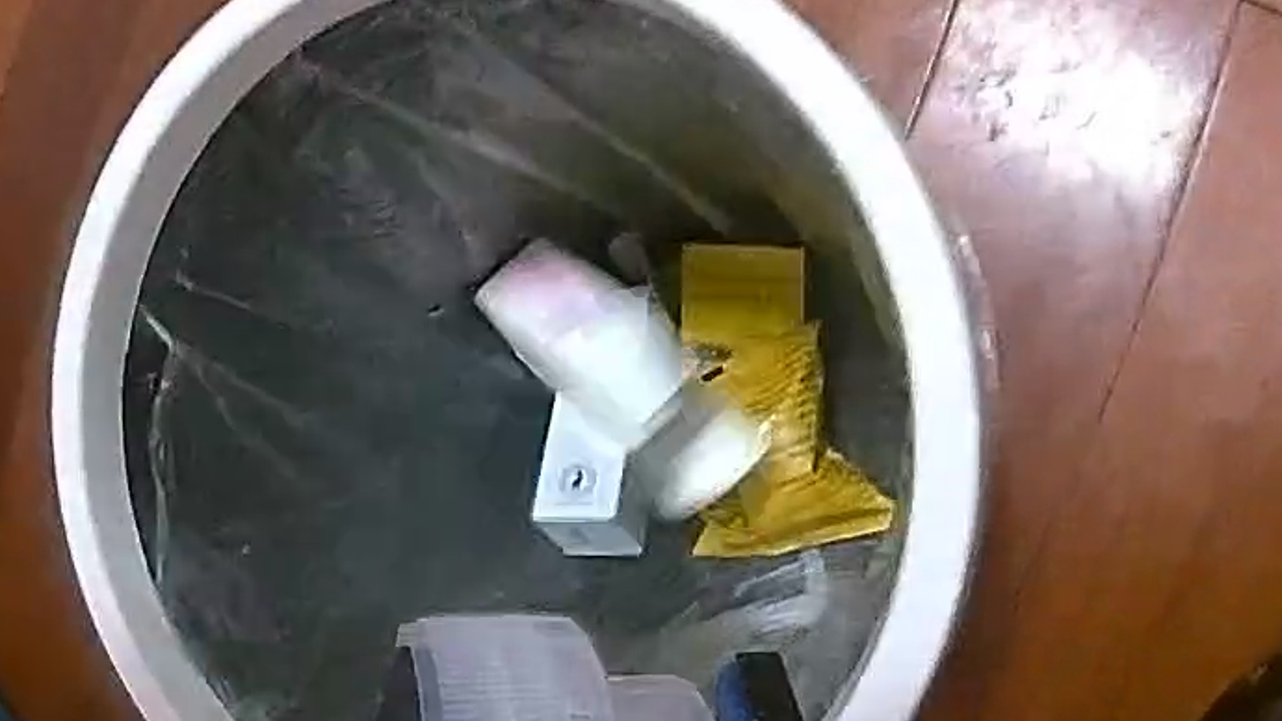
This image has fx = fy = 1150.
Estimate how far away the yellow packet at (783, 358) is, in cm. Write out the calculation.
True size ≈ 11.8 cm
Endpoints: (775, 245), (797, 553)
Size in the image = sqrt((797 - 775)^2 + (553 - 245)^2) = 309 px
Distance from the camera = focal length * true size / size in the image = 1150 * 11.8 / 309 = 43.9 cm
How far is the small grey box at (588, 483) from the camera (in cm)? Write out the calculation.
True size ≈ 4.7 cm
Endpoints: (588, 432), (588, 556)
Size in the image = 556 - 432 = 124 px
Distance from the camera = focal length * true size / size in the image = 1150 * 4.7 / 124 = 43.6 cm
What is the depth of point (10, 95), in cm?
70.6
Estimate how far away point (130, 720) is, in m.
0.65
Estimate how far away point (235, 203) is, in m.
0.31
